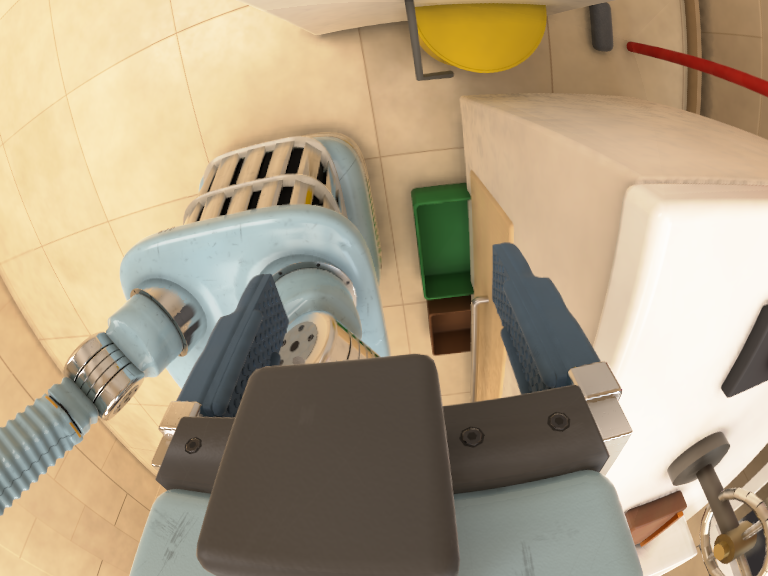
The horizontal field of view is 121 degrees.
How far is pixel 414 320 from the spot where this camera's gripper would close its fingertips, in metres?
1.114

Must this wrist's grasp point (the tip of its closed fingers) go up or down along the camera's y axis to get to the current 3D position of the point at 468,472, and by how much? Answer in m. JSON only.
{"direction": "down", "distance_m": 0.034}

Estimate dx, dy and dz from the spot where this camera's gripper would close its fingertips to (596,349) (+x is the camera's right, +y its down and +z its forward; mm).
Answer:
(177, 52, 108)

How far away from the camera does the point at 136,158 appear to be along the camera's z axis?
0.925 metres

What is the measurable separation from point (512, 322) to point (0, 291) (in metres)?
2.330

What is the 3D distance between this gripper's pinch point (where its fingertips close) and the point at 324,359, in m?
0.232

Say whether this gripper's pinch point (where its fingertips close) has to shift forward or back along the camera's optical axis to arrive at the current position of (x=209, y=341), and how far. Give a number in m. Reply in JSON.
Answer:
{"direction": "back", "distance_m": 0.040}

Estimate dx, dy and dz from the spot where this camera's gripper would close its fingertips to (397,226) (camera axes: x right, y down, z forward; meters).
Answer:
(0.040, -0.181, 0.909)

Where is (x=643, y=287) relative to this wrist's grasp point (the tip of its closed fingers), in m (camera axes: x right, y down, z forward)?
(0.168, 0.001, 0.036)

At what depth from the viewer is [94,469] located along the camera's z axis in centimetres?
161.4

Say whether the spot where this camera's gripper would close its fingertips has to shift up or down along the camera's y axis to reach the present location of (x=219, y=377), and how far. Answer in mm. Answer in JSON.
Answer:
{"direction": "down", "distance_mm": 29}

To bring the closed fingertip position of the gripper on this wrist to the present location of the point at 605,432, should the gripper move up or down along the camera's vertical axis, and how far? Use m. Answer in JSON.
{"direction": "down", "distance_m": 0.034}

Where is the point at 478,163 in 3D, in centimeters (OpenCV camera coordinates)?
(20.3, -26.7, 73.4)

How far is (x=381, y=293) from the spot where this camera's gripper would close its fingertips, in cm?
104.2

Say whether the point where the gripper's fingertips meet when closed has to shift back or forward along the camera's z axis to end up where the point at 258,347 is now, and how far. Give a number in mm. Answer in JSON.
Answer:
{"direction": "back", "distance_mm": 26}

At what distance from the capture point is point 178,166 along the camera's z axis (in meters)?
0.950

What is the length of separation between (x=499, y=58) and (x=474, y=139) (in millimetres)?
189

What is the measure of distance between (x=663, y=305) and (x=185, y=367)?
2.649 ft

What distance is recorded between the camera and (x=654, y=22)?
0.658 m

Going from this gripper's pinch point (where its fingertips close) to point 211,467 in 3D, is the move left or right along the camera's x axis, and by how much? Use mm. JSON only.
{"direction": "left", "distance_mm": 36}
